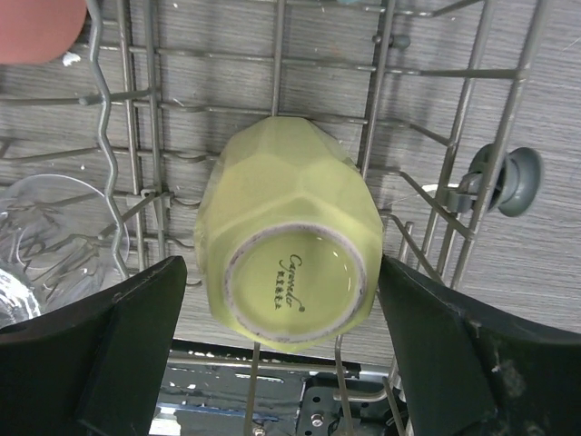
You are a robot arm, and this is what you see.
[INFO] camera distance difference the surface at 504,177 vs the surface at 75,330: 58 mm.
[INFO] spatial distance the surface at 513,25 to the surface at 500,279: 162 mm.
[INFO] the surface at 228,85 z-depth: 203 mm.
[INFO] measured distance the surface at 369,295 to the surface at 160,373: 77 mm.
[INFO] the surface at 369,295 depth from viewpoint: 121 mm.
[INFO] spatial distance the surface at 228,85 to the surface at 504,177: 148 mm.
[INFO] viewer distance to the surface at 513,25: 190 mm.
